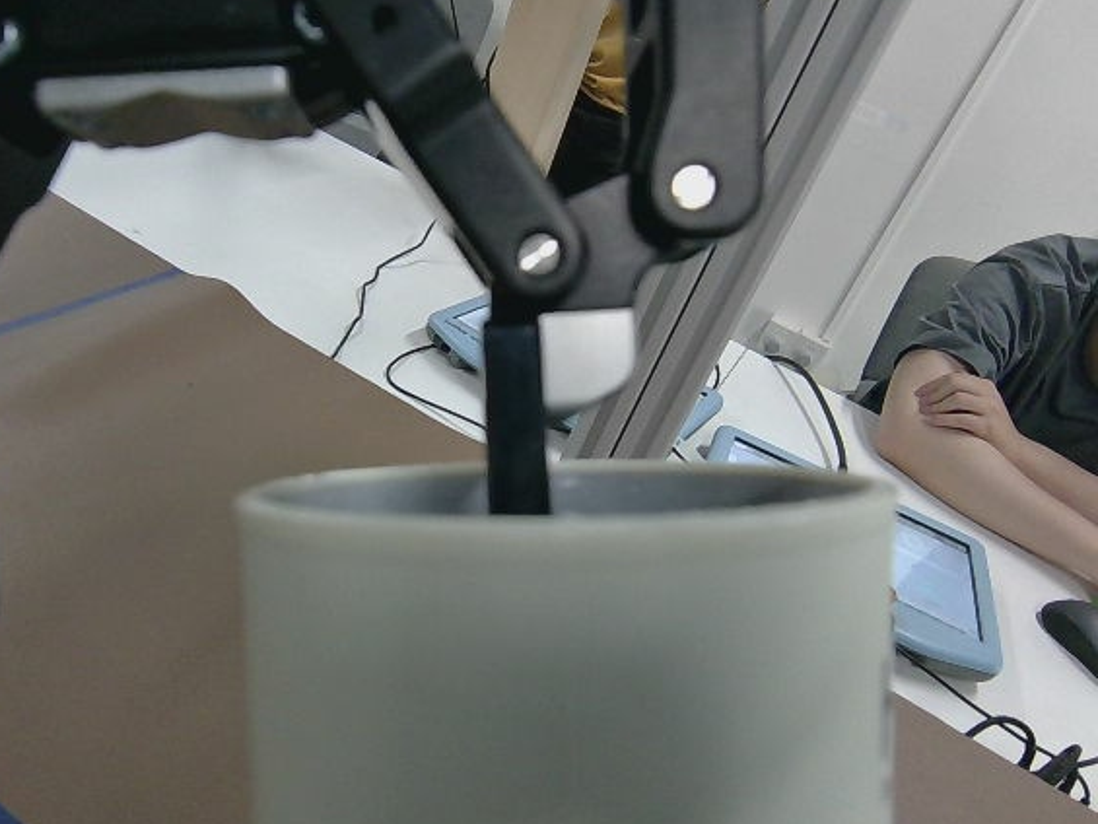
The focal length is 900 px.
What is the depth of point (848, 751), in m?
0.109
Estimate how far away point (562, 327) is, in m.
0.121
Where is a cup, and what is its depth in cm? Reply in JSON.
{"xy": [620, 692], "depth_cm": 9.5}
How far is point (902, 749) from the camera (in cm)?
55.9
